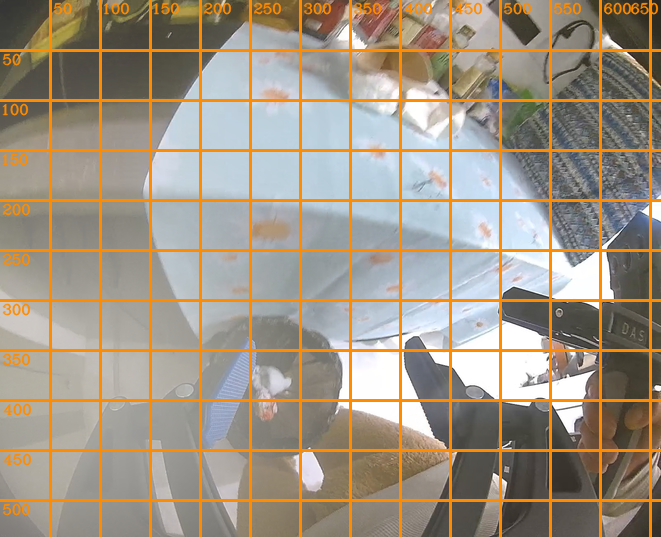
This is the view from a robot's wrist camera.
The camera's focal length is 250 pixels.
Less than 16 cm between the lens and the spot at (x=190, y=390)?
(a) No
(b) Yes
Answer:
b
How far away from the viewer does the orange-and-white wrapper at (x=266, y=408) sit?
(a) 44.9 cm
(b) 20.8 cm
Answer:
a
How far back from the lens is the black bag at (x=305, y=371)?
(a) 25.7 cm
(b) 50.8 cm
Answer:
b
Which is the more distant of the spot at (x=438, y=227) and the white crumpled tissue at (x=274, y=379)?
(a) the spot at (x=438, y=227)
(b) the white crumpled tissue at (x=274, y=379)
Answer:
b
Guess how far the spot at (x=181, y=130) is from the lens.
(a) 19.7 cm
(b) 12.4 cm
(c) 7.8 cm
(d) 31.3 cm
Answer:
b
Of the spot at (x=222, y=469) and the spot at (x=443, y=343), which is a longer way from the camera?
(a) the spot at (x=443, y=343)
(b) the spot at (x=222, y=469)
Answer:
a
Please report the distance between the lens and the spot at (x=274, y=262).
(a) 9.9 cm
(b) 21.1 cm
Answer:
b
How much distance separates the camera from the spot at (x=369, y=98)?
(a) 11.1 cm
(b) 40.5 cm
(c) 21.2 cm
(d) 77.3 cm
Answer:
c
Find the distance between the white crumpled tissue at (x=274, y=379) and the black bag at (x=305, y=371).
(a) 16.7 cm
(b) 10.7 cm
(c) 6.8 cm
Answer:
c
